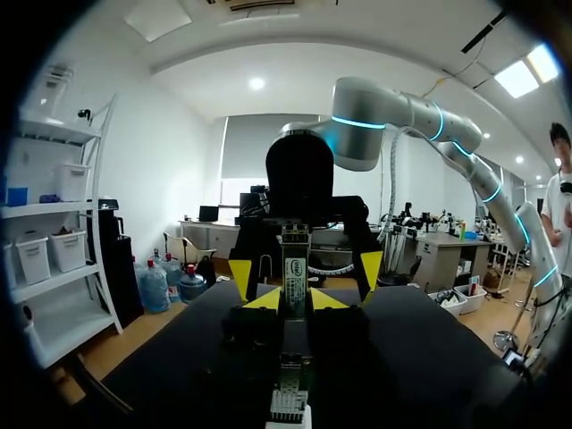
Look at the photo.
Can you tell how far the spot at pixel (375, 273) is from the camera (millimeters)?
131 mm
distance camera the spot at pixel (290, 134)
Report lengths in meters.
0.165 m
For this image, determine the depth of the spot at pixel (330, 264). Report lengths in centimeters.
282.6 cm
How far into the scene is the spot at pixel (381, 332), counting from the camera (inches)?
12.6 in
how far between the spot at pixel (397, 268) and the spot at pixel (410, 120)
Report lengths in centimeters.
230.5 cm
